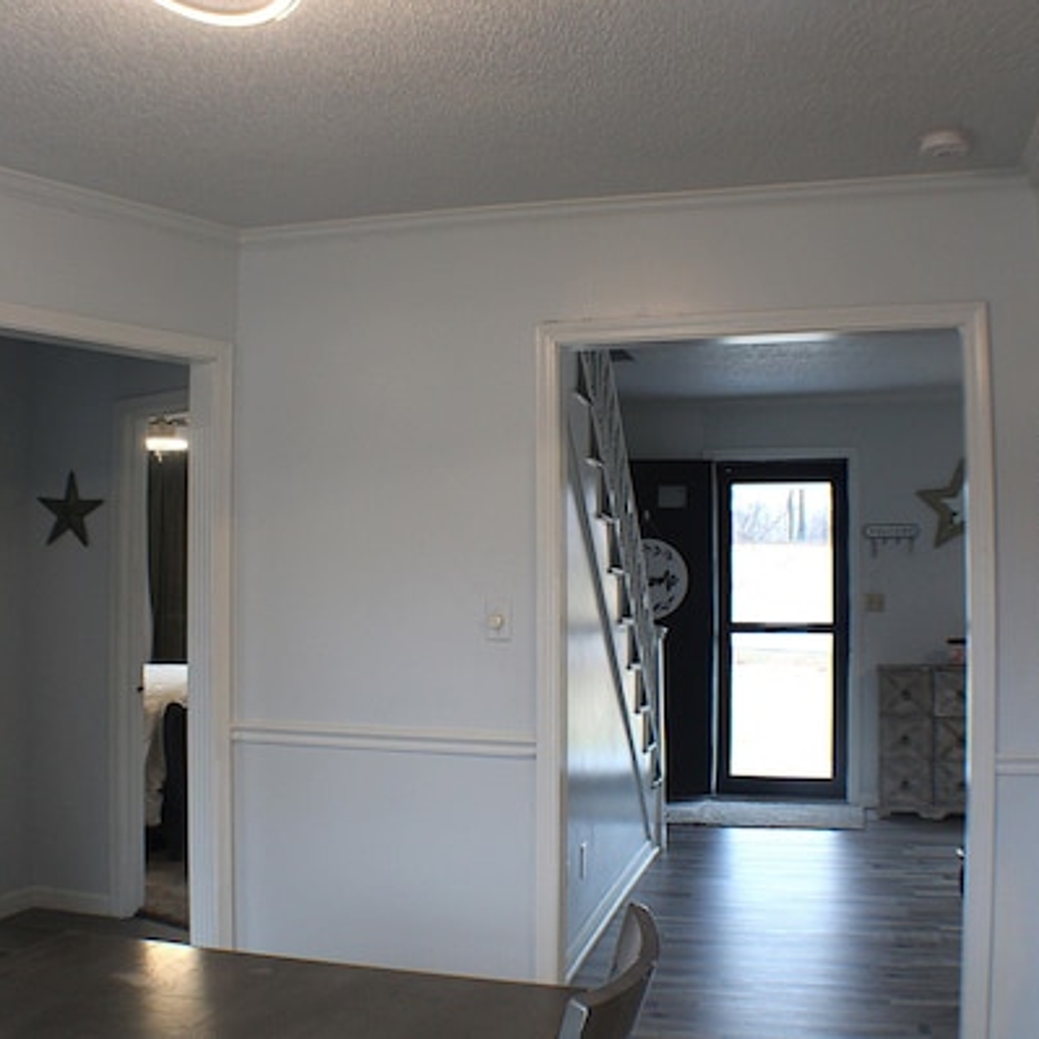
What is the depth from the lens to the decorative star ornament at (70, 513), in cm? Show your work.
Edges: (73, 470), (73, 539)
Actual size across the line of sight ~ 26.7 cm
Size in the image = 539 - 470 = 69 px
Focal length ~ 1290 px
Distance from the camera = focal length * actual size / size in the image = 1290 * 26.7 / 69 = 499.2 cm
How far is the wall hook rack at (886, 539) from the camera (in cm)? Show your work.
Edges: (861, 537), (920, 529)
Actual size across the line of sight ~ 35.6 cm
Size in the image = sqrt((920 - 861)**2 + (537 - 529)**2) = 60 px
Distance from the camera = focal length * actual size / size in the image = 1290 * 35.6 / 60 = 765.4 cm
